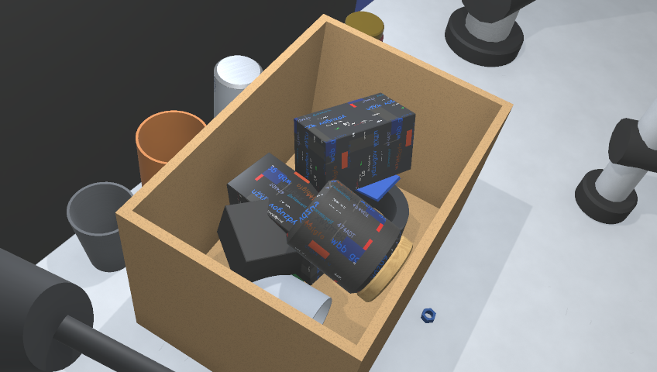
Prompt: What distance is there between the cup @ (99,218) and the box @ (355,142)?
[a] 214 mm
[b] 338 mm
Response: b

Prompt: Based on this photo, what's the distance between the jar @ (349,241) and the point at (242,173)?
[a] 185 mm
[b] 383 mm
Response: a

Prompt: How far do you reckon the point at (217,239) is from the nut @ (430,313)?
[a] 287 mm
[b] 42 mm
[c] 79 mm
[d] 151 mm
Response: a

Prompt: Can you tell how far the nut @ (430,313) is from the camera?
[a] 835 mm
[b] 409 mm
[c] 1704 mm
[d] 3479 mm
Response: a

